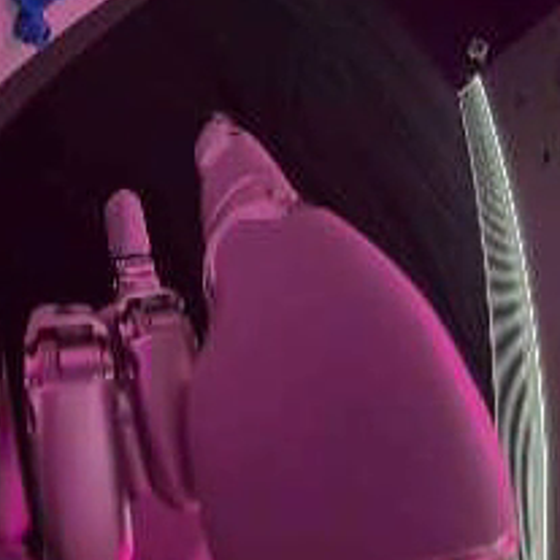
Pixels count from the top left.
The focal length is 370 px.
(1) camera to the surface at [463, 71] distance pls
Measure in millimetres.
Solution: Roughly 2428 mm.
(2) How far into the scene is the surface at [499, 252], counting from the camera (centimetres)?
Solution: Approximately 170.5 cm.
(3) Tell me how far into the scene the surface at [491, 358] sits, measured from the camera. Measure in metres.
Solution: I'd estimate 1.517 m.
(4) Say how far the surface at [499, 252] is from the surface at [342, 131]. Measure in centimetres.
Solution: Estimated: 104.7 cm.
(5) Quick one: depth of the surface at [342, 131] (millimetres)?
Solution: 1283 mm, roughly.
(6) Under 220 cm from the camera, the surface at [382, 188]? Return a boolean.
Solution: True
